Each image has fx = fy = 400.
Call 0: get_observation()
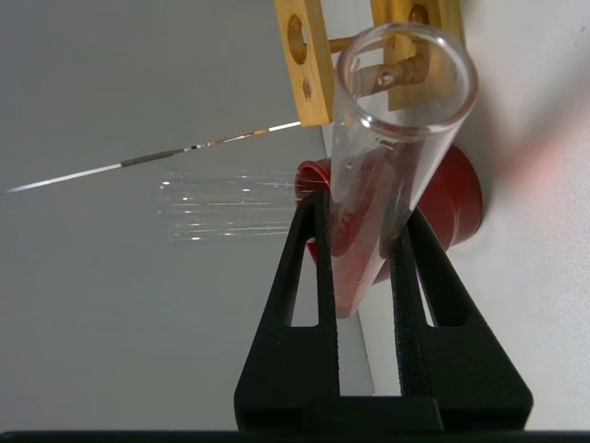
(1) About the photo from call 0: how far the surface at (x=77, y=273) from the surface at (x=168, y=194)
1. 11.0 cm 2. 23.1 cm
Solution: 1.
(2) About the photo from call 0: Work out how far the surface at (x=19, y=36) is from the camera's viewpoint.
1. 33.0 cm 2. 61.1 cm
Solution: 1.
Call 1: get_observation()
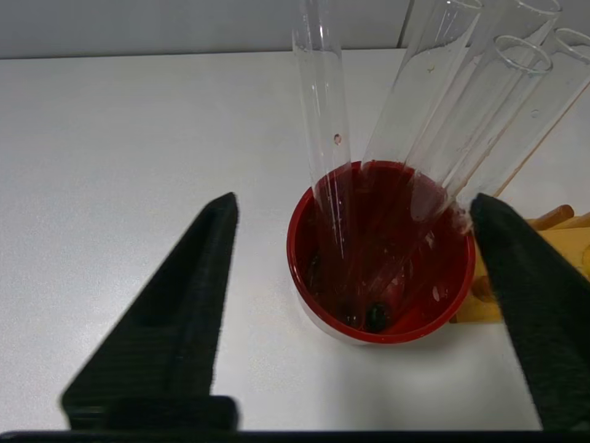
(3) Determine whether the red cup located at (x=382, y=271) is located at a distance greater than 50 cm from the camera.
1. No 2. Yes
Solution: 1.
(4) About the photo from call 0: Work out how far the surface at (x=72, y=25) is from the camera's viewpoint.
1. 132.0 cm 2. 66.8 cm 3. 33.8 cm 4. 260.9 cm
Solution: 3.
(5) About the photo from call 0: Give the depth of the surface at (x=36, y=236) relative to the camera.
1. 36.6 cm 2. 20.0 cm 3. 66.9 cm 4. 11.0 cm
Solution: 1.
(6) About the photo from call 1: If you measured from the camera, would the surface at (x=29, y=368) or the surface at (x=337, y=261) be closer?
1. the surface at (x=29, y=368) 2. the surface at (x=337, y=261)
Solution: 2.
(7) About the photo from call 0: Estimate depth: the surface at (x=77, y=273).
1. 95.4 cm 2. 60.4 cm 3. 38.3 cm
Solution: 3.
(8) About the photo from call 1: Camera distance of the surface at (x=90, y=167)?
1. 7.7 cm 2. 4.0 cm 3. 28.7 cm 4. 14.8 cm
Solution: 3.
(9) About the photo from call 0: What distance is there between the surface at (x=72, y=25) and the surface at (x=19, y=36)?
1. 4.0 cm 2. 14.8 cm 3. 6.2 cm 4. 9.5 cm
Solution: 1.
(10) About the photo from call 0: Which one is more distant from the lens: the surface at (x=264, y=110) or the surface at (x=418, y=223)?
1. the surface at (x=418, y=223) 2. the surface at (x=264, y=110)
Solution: 2.
